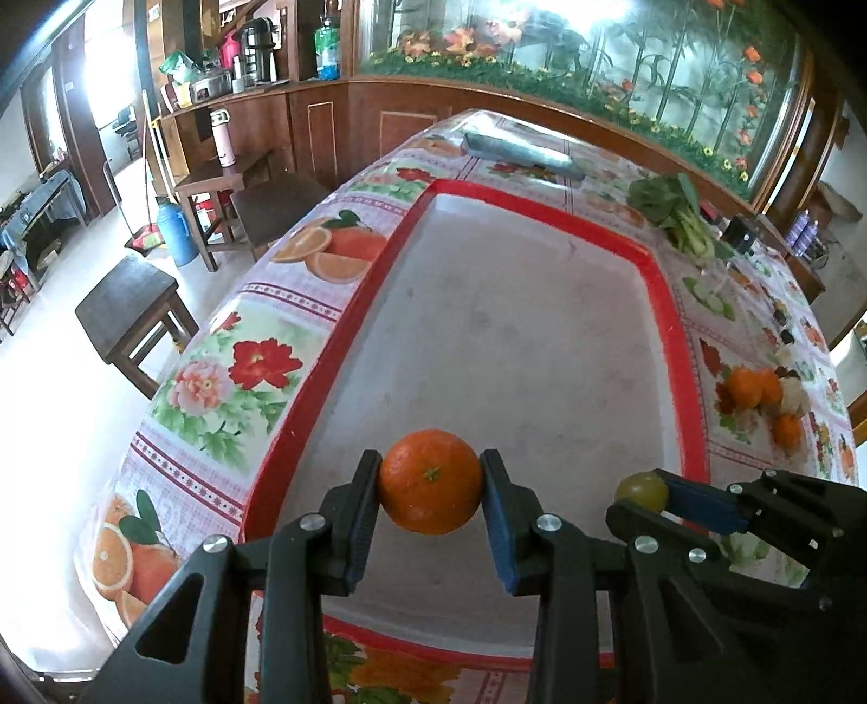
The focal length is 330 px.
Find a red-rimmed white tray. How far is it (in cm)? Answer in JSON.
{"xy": [504, 321], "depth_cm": 20.0}
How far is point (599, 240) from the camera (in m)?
0.241
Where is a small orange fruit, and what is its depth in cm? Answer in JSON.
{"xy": [432, 473], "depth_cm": 9.7}
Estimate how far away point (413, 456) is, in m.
0.101
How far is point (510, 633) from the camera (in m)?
0.108
